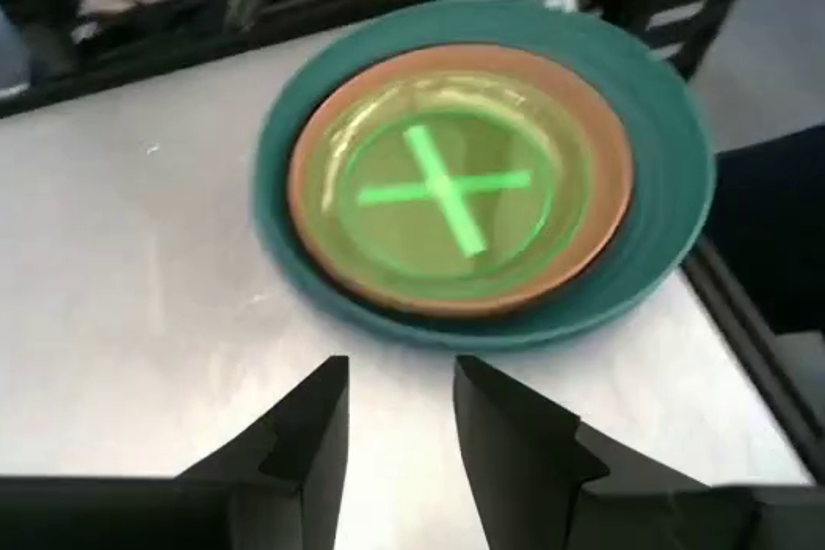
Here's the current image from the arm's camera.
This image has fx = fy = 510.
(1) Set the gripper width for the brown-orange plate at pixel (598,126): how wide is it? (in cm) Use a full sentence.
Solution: Width-wise, the brown-orange plate at pixel (598,126) comes in at 18cm.
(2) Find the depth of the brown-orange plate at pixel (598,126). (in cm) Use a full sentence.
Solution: The brown-orange plate at pixel (598,126) sits 28cm from the camera.
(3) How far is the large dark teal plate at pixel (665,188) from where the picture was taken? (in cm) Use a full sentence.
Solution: The large dark teal plate at pixel (665,188) appears at a camera distance of 26cm.
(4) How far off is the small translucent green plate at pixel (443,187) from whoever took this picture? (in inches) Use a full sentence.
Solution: Measured from the camera, the small translucent green plate at pixel (443,187) is 11in away.
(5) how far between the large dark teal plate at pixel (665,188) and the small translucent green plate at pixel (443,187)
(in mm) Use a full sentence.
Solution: The straight-line distance between the large dark teal plate at pixel (665,188) and the small translucent green plate at pixel (443,187) is 114mm.
